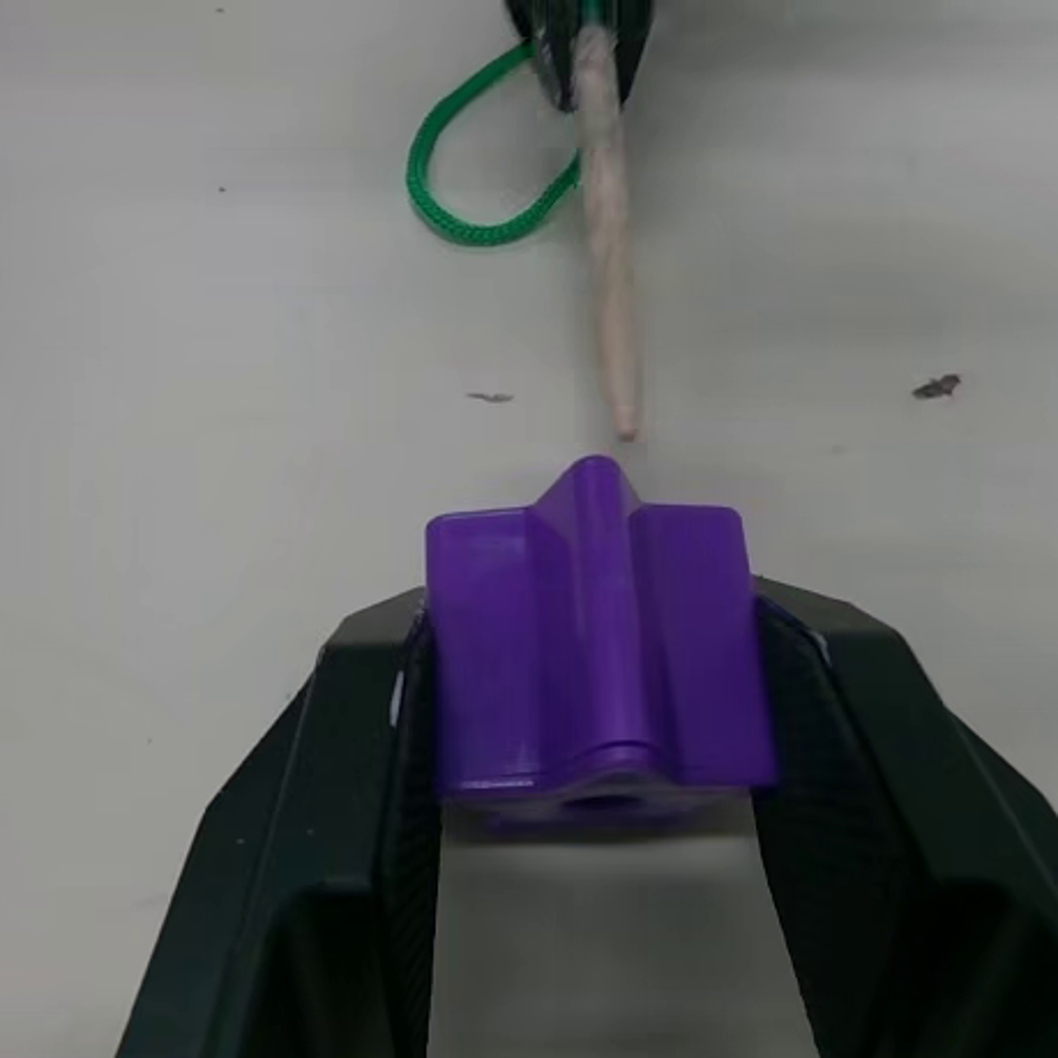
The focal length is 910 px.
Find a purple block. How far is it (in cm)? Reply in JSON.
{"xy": [588, 609], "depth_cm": 7.7}
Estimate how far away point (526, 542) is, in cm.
8.7
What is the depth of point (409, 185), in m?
0.138
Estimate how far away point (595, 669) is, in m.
0.073
